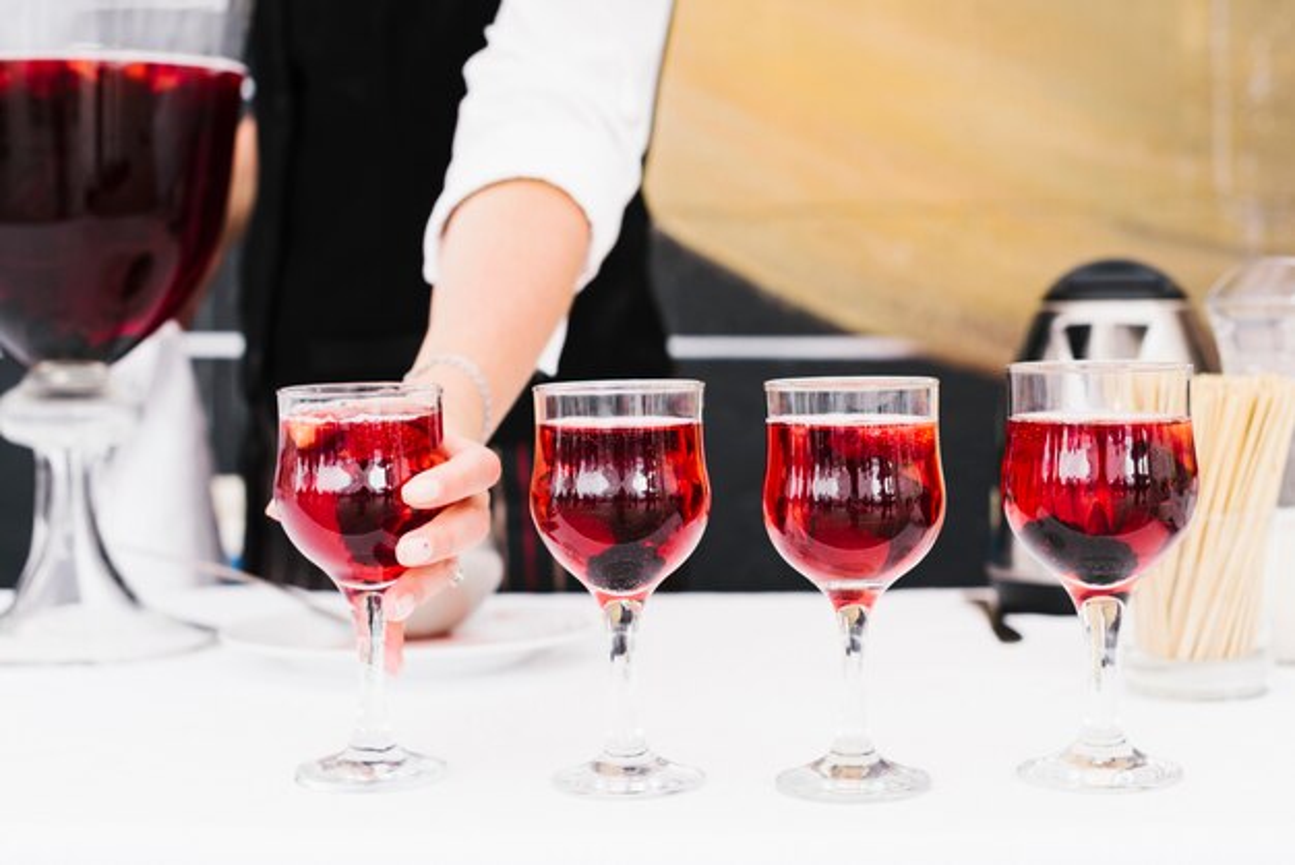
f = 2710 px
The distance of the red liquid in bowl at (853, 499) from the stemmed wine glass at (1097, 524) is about 3.8 in.
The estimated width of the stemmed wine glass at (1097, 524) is 2.8 in.
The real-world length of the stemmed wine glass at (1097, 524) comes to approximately 6.6 in.
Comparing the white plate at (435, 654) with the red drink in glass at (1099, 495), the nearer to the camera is the red drink in glass.
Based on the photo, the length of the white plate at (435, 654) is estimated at 7.1 in.
